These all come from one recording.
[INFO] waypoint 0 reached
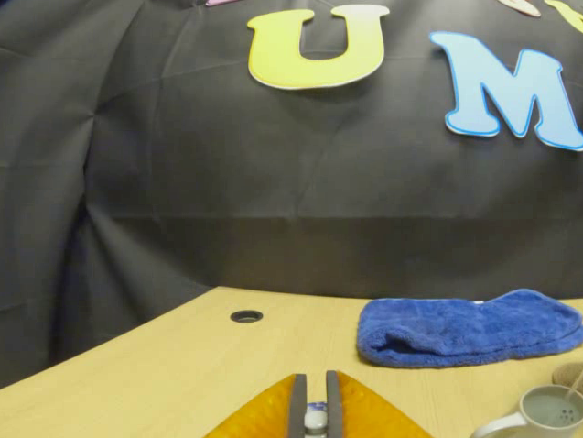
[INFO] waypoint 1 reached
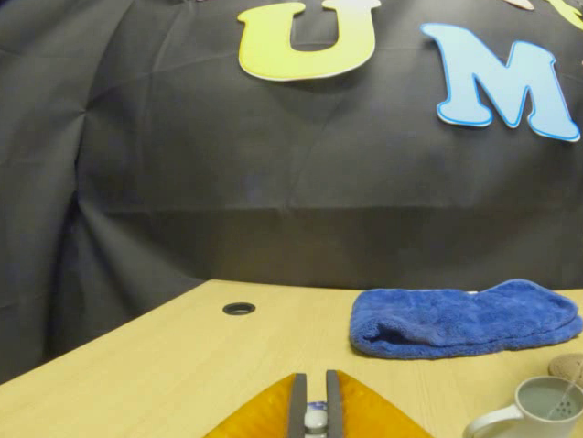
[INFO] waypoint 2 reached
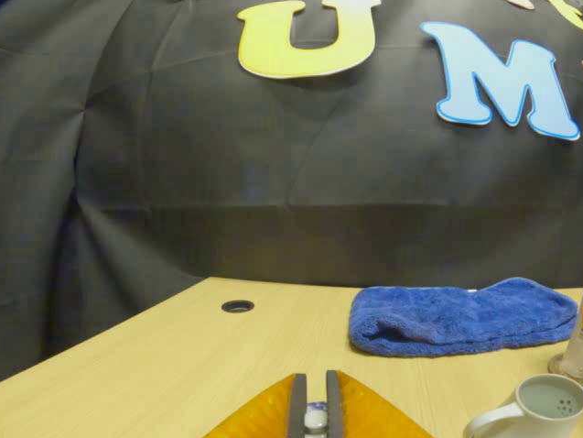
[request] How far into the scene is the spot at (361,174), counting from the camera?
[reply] It's 22.3 inches away.
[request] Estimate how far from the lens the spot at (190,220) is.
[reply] 25.2 inches from the camera.
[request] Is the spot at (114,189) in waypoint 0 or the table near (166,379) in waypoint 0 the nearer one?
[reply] The table near (166,379) in waypoint 0.
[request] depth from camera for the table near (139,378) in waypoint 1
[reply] It's roughly 9.8 inches from the lens.
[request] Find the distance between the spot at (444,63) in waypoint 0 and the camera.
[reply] The spot at (444,63) in waypoint 0 sits about 20.4 inches away.
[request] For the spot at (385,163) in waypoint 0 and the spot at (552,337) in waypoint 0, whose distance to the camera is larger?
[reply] It would be the spot at (385,163) in waypoint 0.
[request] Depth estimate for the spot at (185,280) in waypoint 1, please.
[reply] Somewhere near 27.1 inches.
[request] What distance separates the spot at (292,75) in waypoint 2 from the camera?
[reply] 22.1 inches from the camera.
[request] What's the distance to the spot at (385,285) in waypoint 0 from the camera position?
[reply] 22.6 inches, roughly.
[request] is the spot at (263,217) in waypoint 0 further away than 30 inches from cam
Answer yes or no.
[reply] No.
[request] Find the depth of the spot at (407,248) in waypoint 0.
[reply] The spot at (407,248) in waypoint 0 sits about 21.9 inches away.
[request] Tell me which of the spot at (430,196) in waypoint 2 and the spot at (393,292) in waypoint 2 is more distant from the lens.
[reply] The more distant is the spot at (430,196) in waypoint 2.
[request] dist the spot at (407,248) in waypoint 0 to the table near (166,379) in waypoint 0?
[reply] About 19.6 inches, straight-line.
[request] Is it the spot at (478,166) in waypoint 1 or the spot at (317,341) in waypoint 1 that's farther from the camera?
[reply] It's the spot at (478,166) in waypoint 1.
